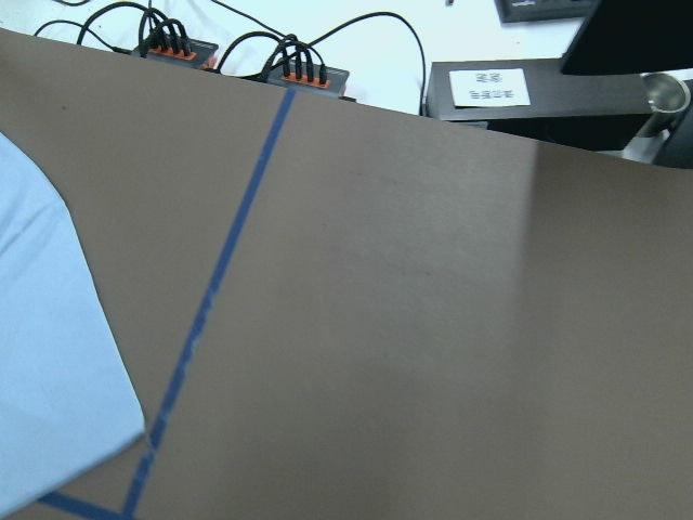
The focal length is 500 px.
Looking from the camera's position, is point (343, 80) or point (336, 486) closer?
point (336, 486)

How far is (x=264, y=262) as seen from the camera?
0.43 m

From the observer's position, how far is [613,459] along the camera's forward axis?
371mm

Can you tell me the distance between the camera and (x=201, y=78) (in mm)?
513

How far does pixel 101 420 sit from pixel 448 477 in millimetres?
269

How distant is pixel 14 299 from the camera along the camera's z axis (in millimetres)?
427

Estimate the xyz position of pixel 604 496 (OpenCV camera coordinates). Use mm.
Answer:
(186, 173, 361)

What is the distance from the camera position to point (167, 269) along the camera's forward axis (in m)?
0.43

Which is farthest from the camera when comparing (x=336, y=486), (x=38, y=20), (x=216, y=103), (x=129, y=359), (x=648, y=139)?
(x=38, y=20)

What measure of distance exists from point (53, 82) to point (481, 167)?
442 millimetres

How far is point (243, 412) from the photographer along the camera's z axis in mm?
389

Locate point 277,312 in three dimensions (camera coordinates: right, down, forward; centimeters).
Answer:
(-5.9, 4.5, 41.8)

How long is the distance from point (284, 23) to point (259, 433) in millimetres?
540

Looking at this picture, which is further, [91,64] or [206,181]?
[91,64]

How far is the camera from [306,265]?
433 millimetres

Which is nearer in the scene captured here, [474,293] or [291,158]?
[474,293]

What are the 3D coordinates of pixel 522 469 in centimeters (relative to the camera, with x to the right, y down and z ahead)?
(12.9, 15.6, 37.0)

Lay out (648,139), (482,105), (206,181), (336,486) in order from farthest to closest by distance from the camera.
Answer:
(648,139)
(482,105)
(206,181)
(336,486)

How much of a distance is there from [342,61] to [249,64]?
121 mm

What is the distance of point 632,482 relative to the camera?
14.36 inches

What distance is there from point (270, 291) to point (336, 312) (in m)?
0.06

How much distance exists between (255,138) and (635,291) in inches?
14.44

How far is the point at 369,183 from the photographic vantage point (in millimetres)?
463
